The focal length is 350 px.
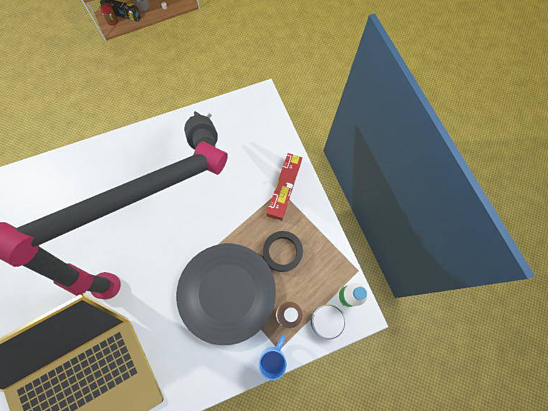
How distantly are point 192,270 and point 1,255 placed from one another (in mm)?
459

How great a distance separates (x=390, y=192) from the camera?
1.340 metres

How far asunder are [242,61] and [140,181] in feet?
5.422

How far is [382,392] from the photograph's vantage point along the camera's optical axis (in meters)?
1.569

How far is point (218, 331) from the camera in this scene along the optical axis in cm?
89.6

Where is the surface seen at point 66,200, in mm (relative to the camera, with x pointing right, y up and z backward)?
(-590, 13, -1005)

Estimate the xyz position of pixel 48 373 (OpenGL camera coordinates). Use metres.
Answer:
(-0.550, -0.409, -0.858)

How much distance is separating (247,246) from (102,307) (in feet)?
1.246

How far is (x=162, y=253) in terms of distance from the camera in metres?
0.965

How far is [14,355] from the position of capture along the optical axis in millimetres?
763

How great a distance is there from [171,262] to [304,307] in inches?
14.87

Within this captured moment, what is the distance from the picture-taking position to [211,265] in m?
0.950

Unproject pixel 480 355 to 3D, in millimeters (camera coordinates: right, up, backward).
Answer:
(958, -697, -1623)

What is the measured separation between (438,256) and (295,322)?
2.074 ft

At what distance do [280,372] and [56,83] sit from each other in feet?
6.700

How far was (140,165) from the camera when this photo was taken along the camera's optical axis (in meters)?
1.042

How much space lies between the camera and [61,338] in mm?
804

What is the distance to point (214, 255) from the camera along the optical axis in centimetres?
95.1
